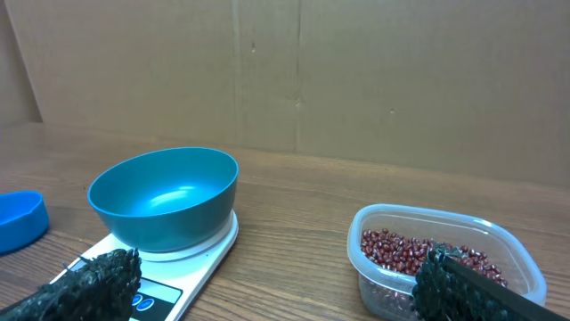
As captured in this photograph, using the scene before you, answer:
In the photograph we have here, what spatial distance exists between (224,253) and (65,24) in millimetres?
761

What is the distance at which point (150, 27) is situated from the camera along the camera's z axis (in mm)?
657

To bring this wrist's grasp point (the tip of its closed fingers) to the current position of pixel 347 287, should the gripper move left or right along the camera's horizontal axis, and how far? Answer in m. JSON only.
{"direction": "right", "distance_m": 0.073}

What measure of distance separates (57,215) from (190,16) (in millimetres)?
458

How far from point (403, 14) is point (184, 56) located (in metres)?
0.465

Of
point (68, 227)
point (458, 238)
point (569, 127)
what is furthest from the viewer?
point (569, 127)

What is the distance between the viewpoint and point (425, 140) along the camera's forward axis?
56.8 centimetres

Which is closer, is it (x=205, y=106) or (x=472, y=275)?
(x=472, y=275)

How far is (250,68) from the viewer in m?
0.623

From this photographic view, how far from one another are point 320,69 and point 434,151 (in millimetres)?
279

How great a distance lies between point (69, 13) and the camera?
27.93 inches

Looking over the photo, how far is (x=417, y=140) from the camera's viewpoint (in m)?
0.573

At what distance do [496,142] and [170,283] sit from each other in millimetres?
585

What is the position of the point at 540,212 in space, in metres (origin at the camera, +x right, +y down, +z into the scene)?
(0.405, 0.084, 0.449)

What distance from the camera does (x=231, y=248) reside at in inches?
14.88

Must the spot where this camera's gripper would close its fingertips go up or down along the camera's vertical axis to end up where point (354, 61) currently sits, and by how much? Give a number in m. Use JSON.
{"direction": "up", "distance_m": 0.223}

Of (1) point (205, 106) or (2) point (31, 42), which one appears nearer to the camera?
(1) point (205, 106)

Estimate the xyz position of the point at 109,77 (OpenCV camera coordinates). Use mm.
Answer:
(-449, -213, 745)

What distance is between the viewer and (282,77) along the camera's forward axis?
0.608 m

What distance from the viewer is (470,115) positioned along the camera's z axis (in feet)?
1.730

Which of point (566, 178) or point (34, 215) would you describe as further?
point (566, 178)

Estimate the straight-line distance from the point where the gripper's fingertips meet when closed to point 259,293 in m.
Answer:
0.247

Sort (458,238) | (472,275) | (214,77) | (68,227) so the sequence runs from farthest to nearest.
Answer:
(214,77), (68,227), (458,238), (472,275)

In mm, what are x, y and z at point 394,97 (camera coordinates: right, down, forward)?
(217, -118, 556)

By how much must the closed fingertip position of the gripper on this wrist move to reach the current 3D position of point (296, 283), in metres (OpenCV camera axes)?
(0.016, 0.105, 0.231)

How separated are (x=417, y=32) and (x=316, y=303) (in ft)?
1.548

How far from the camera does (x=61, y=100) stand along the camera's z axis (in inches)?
32.63
